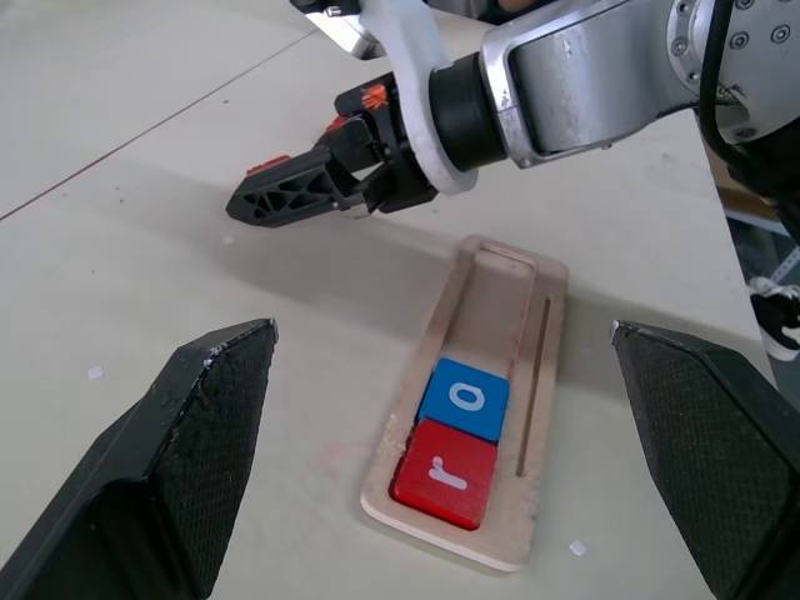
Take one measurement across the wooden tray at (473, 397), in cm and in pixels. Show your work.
Physical span ≈ 6.1 cm
Edges: (402, 374), (548, 422)
Span in pixels = √((548 − 402)² + (422 − 374)²) = 154 px
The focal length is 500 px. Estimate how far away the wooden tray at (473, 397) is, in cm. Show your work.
Depth = focal length × physical span / span in pixels = 500 × 6.1 / 154 = 19.8 cm
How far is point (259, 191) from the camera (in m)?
0.237
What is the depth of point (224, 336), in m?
0.083
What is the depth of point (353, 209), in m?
0.258
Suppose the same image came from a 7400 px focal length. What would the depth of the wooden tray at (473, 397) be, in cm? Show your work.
Depth = focal length × physical span / span in pixels = 7400 × 6.1 / 154 = 293.1 cm
